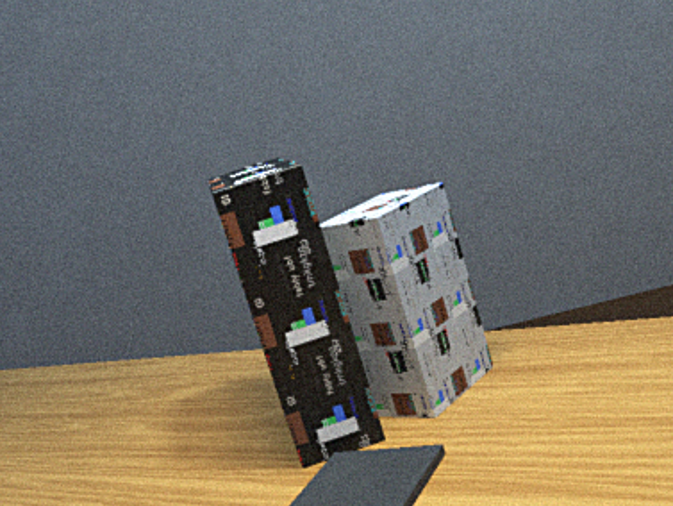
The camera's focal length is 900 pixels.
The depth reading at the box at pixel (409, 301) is 66.7 cm.
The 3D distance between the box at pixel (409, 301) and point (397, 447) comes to 10.9 cm.
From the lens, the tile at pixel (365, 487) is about 58.0 cm away.
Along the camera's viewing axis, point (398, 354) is 67.7 cm out.
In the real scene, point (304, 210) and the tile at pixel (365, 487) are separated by 19.3 cm, point to point.
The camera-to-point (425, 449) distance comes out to 60.9 cm.
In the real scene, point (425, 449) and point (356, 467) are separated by 4.9 cm, point to point.
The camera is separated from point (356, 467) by 61.3 cm.
